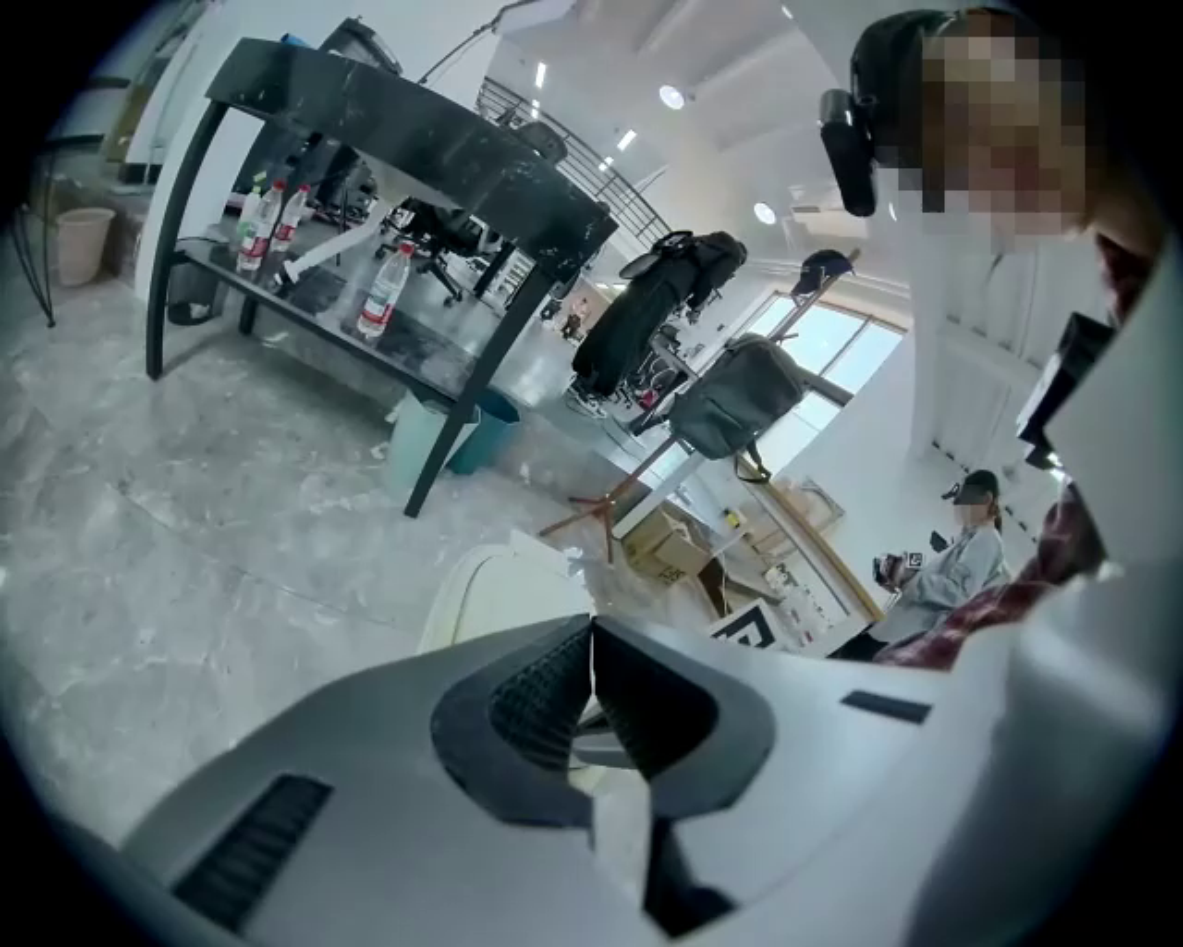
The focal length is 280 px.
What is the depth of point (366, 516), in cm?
61.8
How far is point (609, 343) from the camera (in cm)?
164.3
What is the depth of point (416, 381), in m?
0.572
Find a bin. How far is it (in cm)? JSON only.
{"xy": [494, 430], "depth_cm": 89.9}
